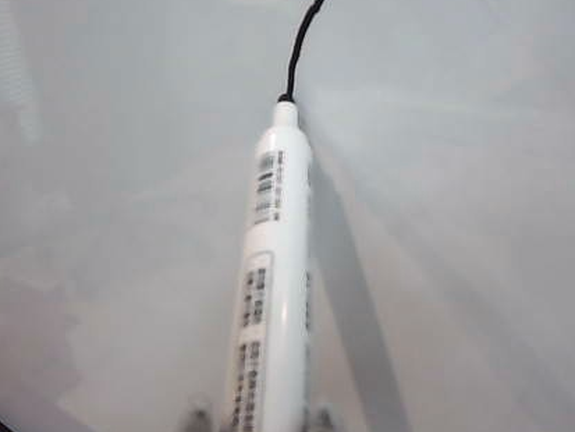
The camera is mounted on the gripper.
How far does the camera sit from point (490, 326)? Give it in millimeters.
169 millimeters
Looking at this photo, is point (202, 319) farther from the camera than point (274, 363)?
yes
Give an estimate of the distance between point (521, 177) and point (202, 319). Give it in millimeters.
161 millimeters
Answer this for the image: point (469, 396) closer to the camera than point (290, 181)?
no
What's the depth to point (571, 251)? Give it in millimeters.
144 millimeters
What distance separates point (521, 177) from the camera? Give it in millimeters.
144 millimeters
